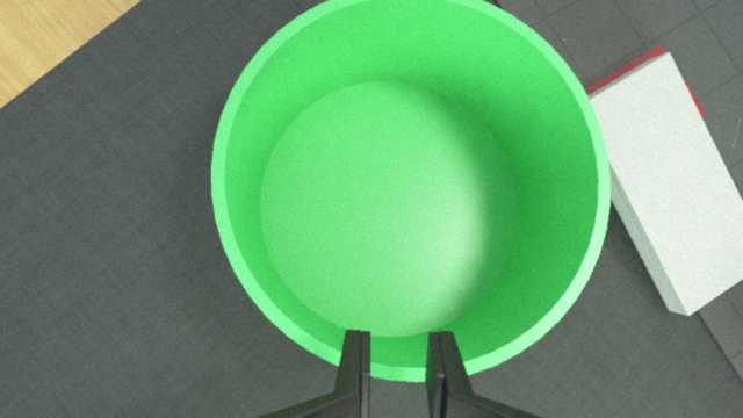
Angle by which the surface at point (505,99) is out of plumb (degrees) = 4
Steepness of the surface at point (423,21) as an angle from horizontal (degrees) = 89
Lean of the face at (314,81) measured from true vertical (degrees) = 5
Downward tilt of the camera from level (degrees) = 80
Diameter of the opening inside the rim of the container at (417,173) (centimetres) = 12
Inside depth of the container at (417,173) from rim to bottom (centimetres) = 7
